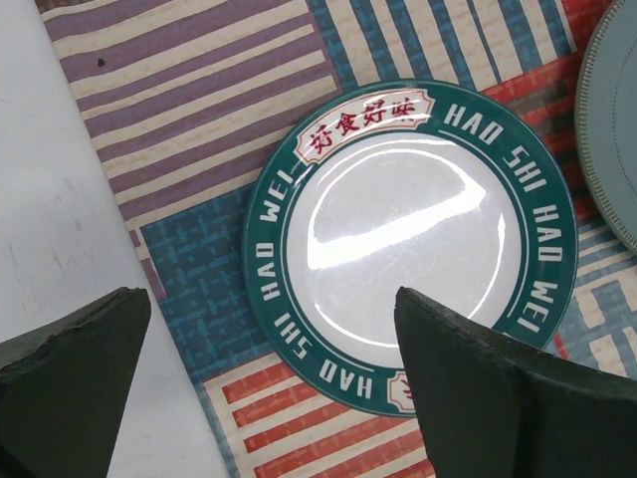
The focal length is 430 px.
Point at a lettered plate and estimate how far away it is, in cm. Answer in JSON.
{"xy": [411, 196], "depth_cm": 27.0}
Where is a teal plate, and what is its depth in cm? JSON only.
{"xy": [631, 90], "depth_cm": 26.7}
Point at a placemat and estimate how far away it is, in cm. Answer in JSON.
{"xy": [197, 75], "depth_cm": 27.1}
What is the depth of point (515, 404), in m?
0.075
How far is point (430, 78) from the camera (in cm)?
27.3
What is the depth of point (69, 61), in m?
0.267
